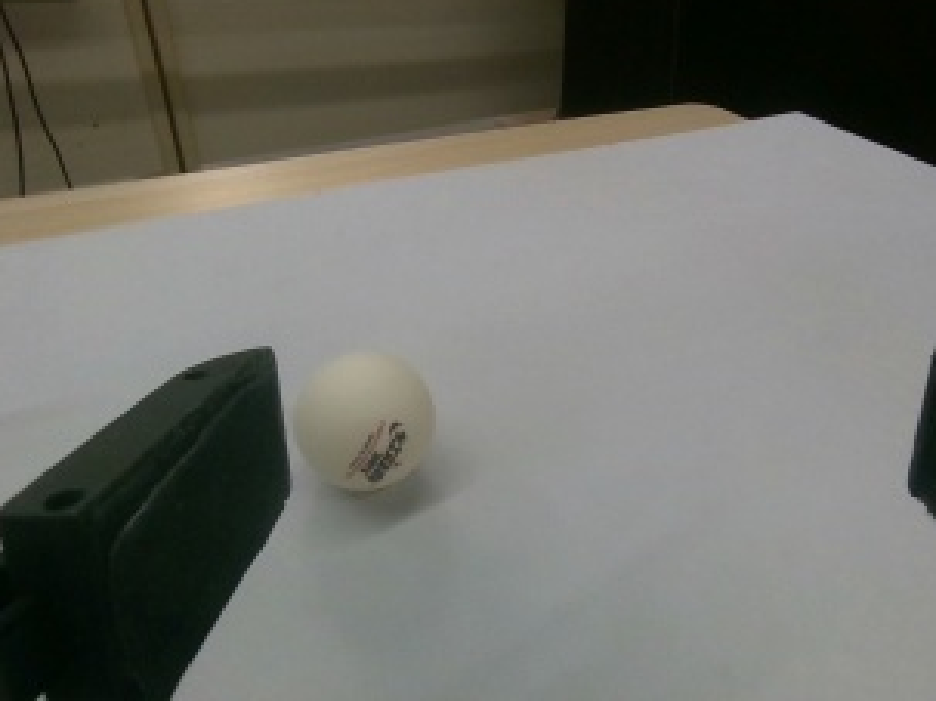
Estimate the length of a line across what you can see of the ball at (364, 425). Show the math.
True span: about 3.9 cm
Edge pixels: (364, 353), (364, 492)
Span in the image = 492 - 353 = 139 px
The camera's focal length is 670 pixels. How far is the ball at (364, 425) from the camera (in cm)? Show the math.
Depth = focal length * true span / span in the image = 670 * 3.9 / 139 = 18.8 cm
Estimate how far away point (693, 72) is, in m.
1.25
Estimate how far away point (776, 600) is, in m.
0.18
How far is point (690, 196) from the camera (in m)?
0.40
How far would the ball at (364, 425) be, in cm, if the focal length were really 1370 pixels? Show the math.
Depth = focal length * true span / span in the image = 1370 * 3.9 / 139 = 38.4 cm
